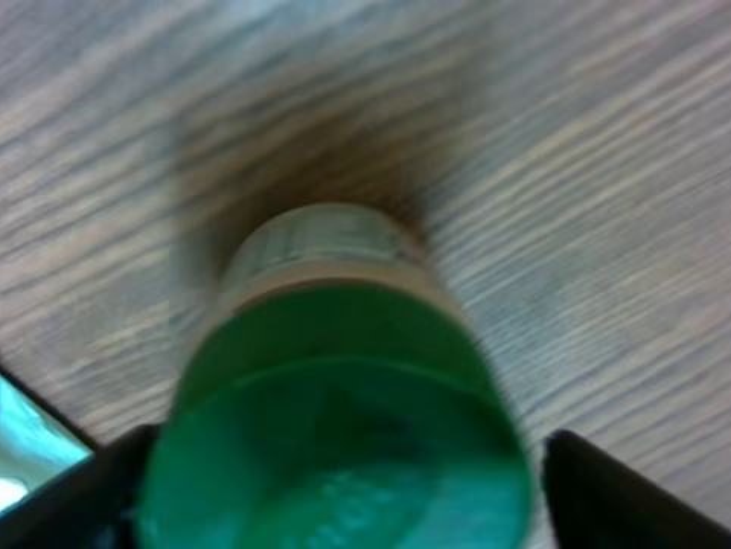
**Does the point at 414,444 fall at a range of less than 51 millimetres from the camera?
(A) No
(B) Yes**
(A)

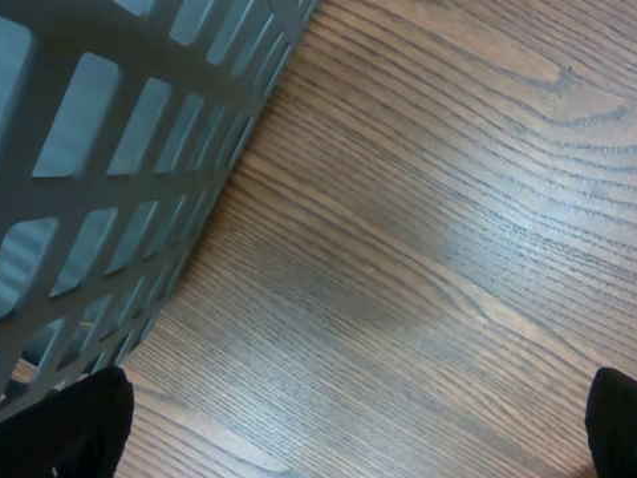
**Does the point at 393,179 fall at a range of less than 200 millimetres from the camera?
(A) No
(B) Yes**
(A)

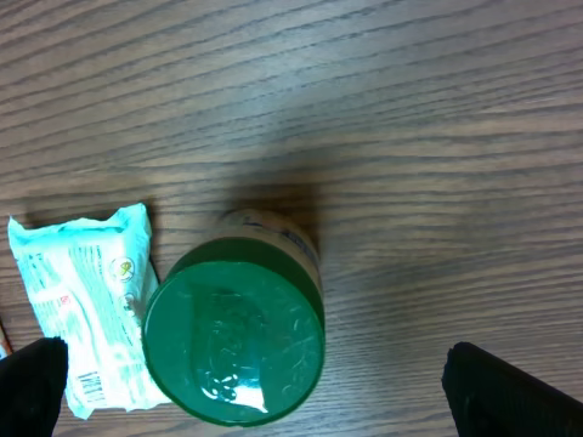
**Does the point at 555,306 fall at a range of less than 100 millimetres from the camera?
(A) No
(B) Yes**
(A)

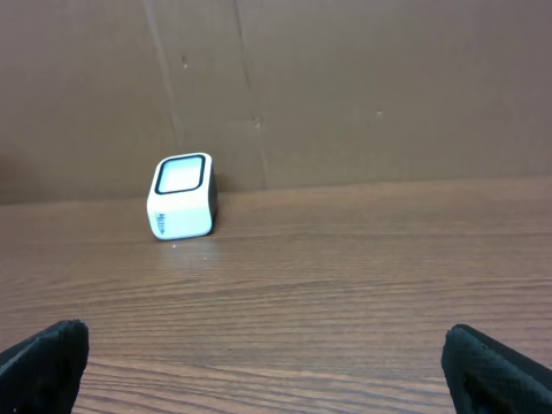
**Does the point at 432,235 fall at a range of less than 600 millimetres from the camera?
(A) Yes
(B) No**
(A)

